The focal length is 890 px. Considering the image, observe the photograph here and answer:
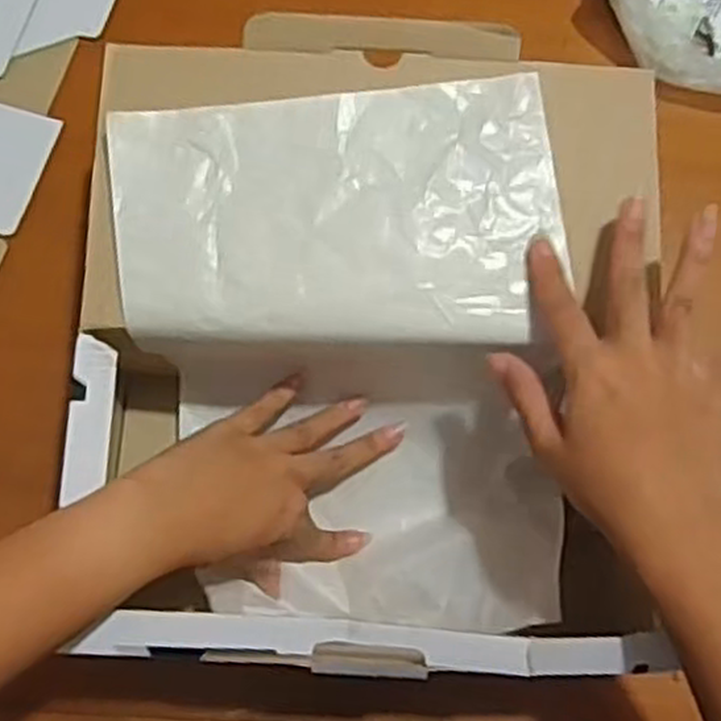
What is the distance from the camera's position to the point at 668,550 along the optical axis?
0.349 m

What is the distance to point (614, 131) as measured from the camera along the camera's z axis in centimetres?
43.5

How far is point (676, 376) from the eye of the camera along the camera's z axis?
378 millimetres

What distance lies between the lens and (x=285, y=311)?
424 millimetres

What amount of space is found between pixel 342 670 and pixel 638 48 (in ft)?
1.341

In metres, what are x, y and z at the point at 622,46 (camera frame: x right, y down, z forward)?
(0.169, -0.202, 0.564)

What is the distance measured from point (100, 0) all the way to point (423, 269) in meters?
0.308

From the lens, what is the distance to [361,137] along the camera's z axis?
0.430 m

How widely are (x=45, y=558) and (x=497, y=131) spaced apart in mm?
281

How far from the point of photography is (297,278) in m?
0.424

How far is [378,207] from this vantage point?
429mm

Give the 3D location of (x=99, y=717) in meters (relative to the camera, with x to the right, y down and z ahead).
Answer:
(-0.136, 0.185, 0.472)

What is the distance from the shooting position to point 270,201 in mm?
428

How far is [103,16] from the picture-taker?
566 mm

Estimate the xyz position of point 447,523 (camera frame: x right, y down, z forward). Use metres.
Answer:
(0.048, 0.088, 0.489)
